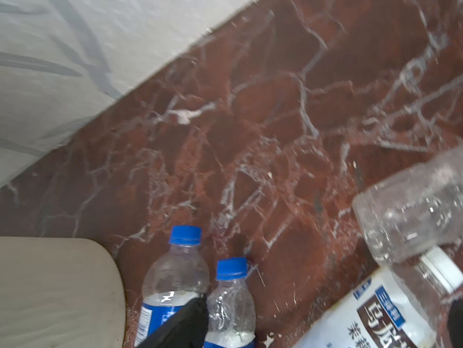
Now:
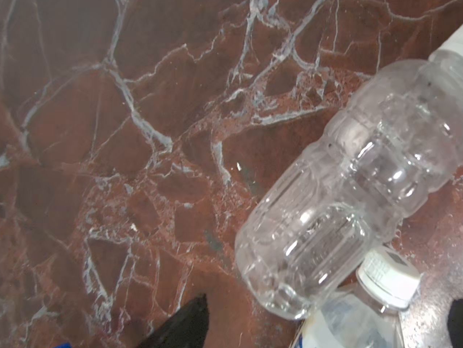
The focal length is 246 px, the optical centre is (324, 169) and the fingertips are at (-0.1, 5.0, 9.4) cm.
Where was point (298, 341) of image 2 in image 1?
[367, 281]
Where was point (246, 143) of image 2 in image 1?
[365, 152]
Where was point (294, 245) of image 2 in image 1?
[393, 214]
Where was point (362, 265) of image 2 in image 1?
[426, 252]
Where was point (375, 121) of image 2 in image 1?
out of view
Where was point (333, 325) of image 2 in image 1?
[397, 277]
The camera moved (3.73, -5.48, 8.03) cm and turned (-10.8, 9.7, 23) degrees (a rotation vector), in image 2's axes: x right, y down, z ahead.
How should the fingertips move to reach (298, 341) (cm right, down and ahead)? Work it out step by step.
Match in image 1: (367, 281)
Lens distortion: small
Without the rotation = (367, 281) rotated by (10.8, -9.7, -23) degrees = (353, 213)
Disparity in y = 213 - 341 = -128 px
Pixels from centre = 213 - 169 = 44 px
Depth = (focal length × move down - pixels from centre × move ahead) / disparity = (246 × (-5.48) - 44 × 8.03) / (-128) = (-1348.08 - 353.32) / (-128) = -1701.4 / (-128) = 13.3 cm
Right of the camera ≈ -1.4 cm
Down from the camera ≈ 8.7 cm
From the fingertips = (right, down, depth) - fingertips = (-1.4, 8.7, 13.3) - (-0.1, 5.0, 9.4) = (-1.3, 3.7, 3.9) cm
Is that point where the fingertips would close? no
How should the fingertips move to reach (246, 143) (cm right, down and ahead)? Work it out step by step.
Match in image 1: (365, 152)
Lens distortion: small
Without the rotation = (365, 152) rotated by (10.8, -9.7, -23) degrees = (305, 99)
Disparity in x = 305 - 246 = 59 px
Pixels from centre = 305 - 324 = -19 px
Depth = (focal length × move right - pixels from centre × move ahead) / disparity = (246 × 3.73 - (-19) × 8.03) / 59 = (917.58 - (-152.57)) / 59 = 1070.15 / 59 = 18.1 cm
Right of the camera = (x - centre x) × depth / focal length = (246 - 324) × 18.1 / 246 = -5.7 cm
Down from the camera = (y - centre y) × depth / focal length = (143 - 169) × 18.1 / 246 = -1.9 cm
From the fingertips = (right, down, depth) - fingertips = (-5.7, -1.9, 18.1) - (-0.1, 5.0, 9.4) = (-5.6, -6.9, 8.7) cm
Is that point where the fingertips would close? no
